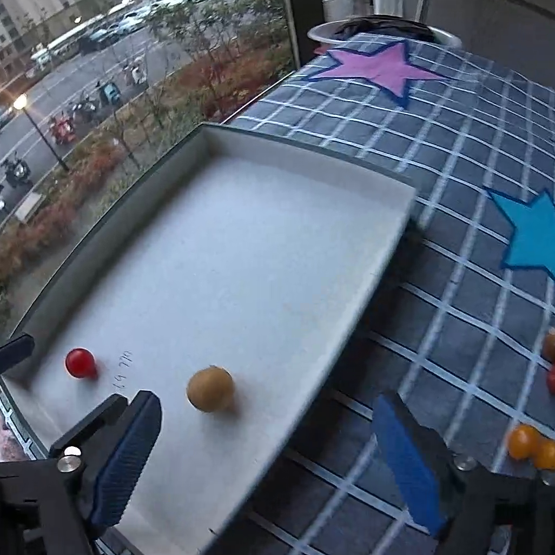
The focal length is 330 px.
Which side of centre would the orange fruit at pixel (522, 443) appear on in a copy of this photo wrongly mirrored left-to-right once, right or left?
left
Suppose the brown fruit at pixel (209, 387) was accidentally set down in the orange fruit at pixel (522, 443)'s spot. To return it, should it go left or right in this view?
left
